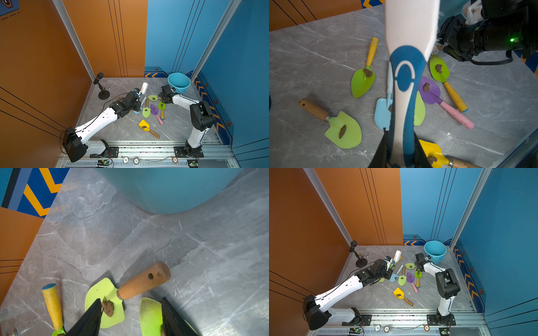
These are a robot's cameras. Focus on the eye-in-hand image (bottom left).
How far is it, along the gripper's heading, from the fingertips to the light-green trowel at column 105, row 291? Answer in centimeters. 6 centimeters.
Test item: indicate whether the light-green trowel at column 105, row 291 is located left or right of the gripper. Left.
